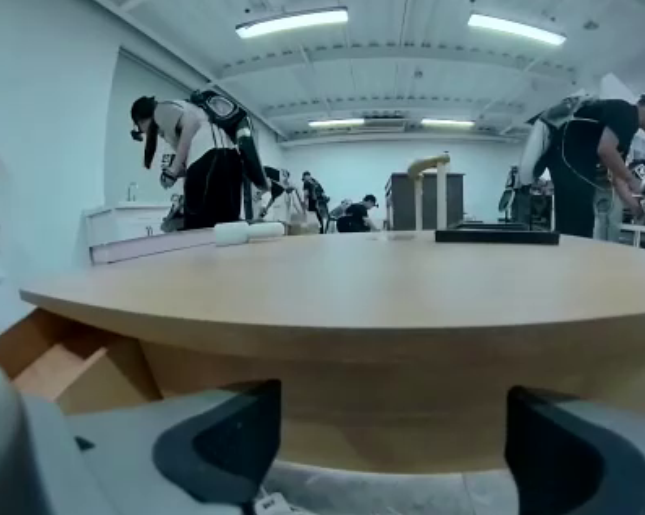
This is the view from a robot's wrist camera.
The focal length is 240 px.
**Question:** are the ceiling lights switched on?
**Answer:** yes, they're lit

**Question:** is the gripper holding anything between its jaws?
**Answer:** no, nothing between them

**Question:** Compare the depth of pixel (x=199, y=109) and the table at (x=366, y=283); which is closer to the camera?
**Answer:** The table at (x=366, y=283).

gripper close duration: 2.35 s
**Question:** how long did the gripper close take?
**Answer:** 2.35 s

**Question:** Out of pixel (x=288, y=288) and pixel (x=441, y=80), which one is the farther away?
**Answer:** Pixel (x=441, y=80).

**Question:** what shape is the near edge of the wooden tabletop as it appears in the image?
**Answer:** It looks like a wide curve that bows toward the camera.

